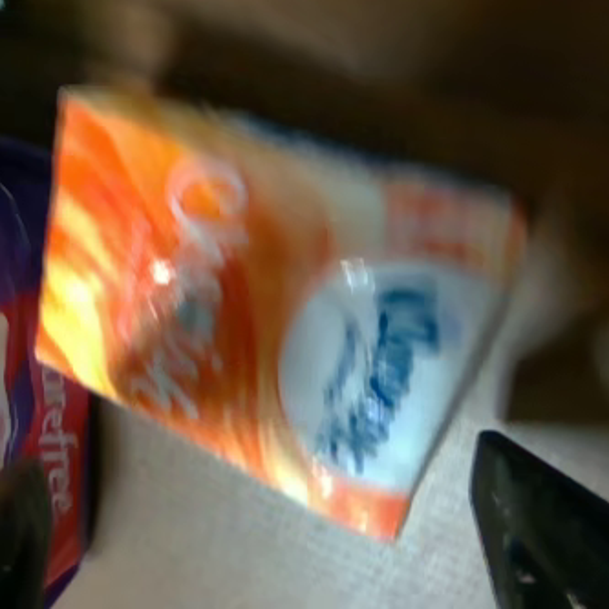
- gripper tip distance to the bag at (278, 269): 0.038 m.
